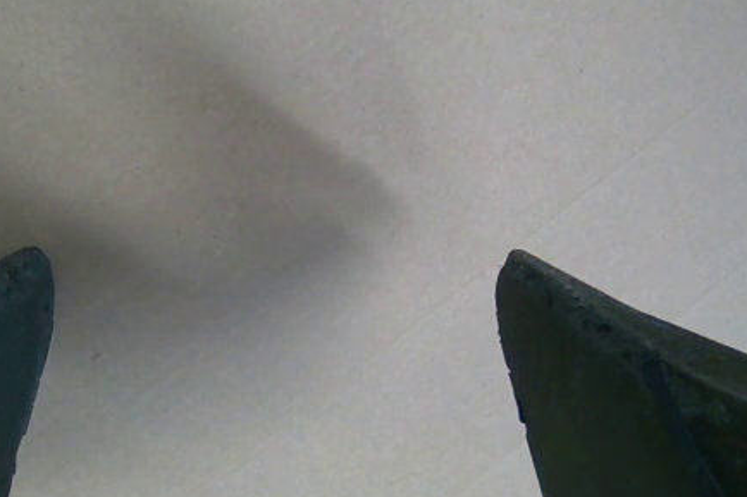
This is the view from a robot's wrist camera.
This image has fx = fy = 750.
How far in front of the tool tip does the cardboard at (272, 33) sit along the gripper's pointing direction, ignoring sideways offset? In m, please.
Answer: roughly 0.038 meters
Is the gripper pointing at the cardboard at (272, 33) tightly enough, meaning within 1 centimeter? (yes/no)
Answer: no
